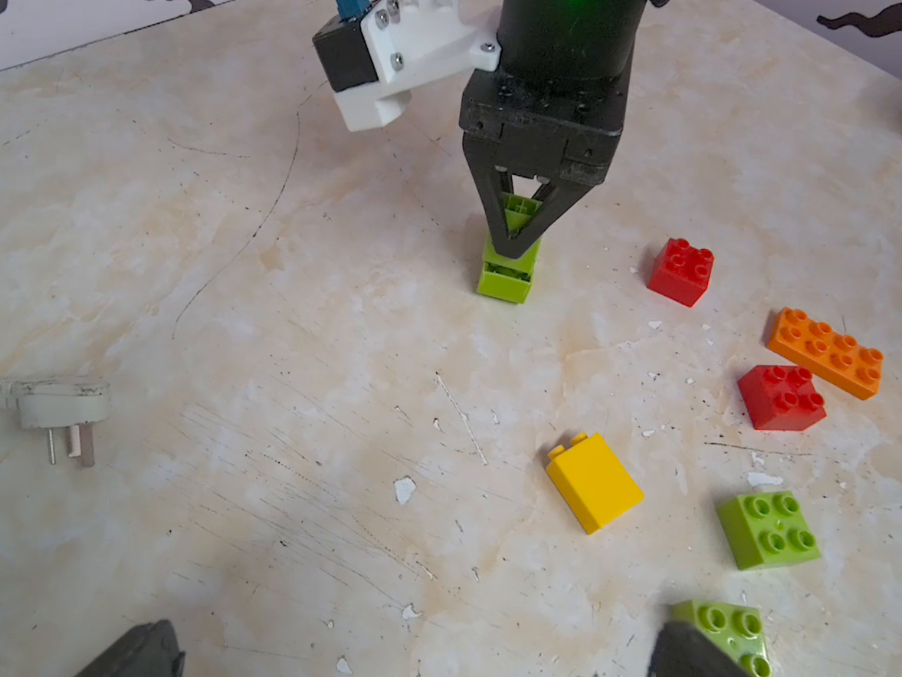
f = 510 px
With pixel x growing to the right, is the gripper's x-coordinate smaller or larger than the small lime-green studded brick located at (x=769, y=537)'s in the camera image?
smaller
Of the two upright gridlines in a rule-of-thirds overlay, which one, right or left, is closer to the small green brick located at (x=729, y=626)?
right
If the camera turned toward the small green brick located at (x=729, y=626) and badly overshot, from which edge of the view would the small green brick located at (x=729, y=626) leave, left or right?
left
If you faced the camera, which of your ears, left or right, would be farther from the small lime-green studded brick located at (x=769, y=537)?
right
